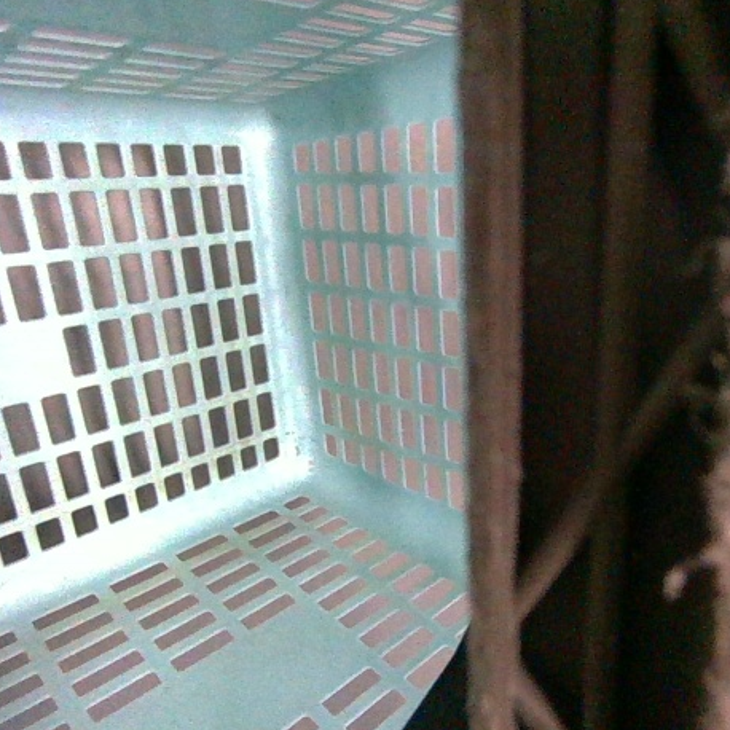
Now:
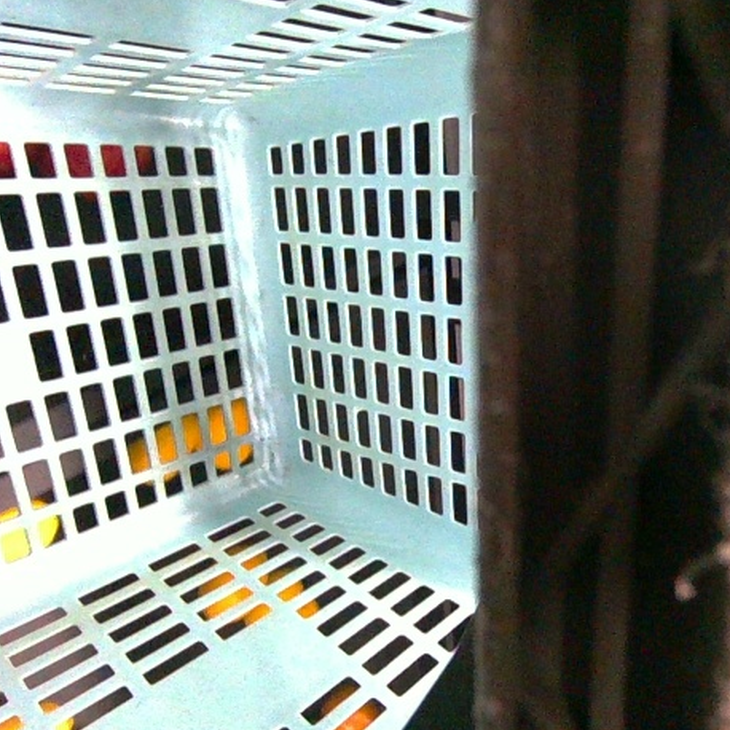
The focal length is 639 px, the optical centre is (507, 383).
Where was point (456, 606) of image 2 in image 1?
out of view
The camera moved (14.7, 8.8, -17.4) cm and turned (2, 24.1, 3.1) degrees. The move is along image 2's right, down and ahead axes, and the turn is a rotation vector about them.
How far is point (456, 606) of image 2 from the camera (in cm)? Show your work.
In image 1: out of view, so can't triangulate
Estimated depth ≈ 29.0 cm
